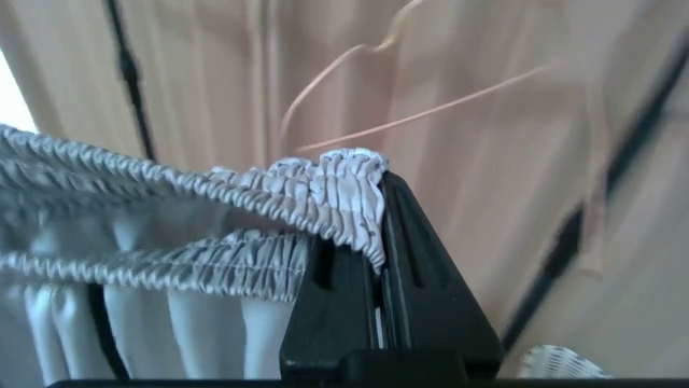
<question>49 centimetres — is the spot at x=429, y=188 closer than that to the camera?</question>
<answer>no</answer>
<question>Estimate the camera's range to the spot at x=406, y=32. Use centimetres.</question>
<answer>approx. 61.6 centimetres</answer>
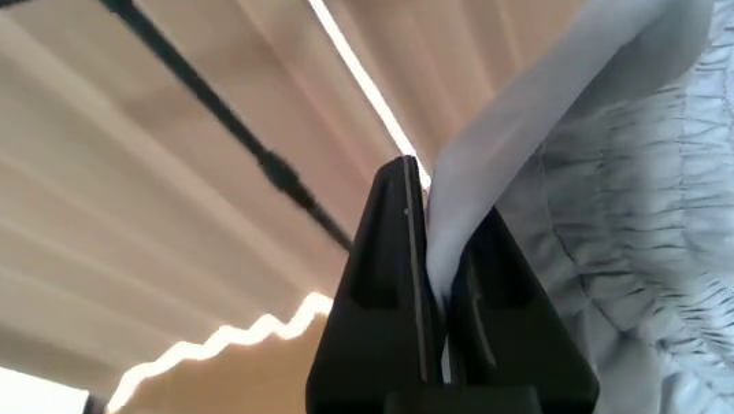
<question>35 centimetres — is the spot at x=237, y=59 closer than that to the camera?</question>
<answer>no</answer>
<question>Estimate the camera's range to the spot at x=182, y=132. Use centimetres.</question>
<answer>approx. 91.7 centimetres</answer>
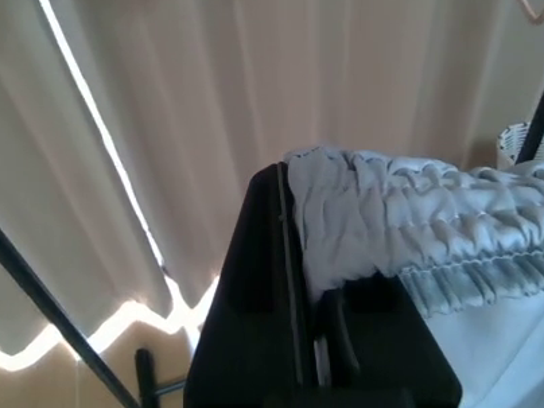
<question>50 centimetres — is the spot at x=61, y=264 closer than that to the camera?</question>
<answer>no</answer>
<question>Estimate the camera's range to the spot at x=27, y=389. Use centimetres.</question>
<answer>approx. 106.0 centimetres</answer>
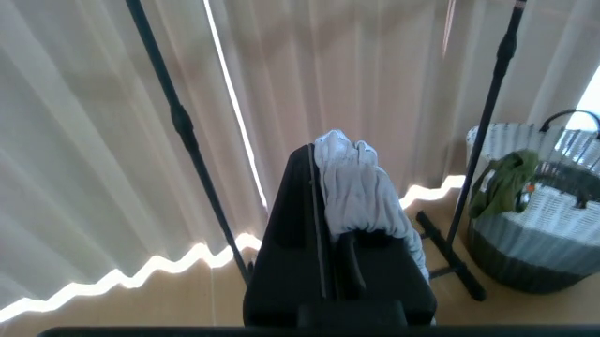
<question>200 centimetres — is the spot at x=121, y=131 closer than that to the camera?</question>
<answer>yes</answer>
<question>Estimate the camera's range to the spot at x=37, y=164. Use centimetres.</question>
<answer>approx. 94.4 centimetres</answer>
